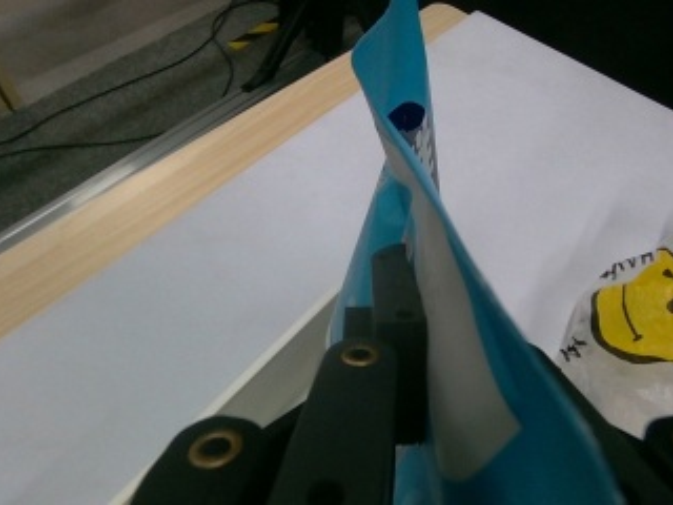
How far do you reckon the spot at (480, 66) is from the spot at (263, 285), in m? 0.386
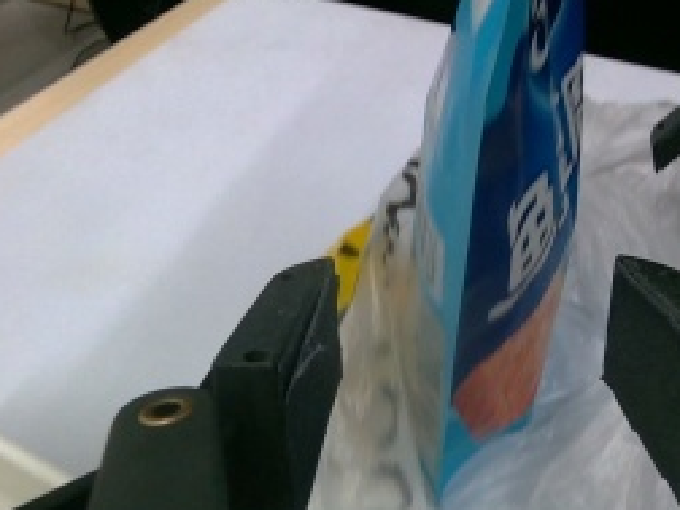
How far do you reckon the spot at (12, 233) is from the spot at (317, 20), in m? 0.331
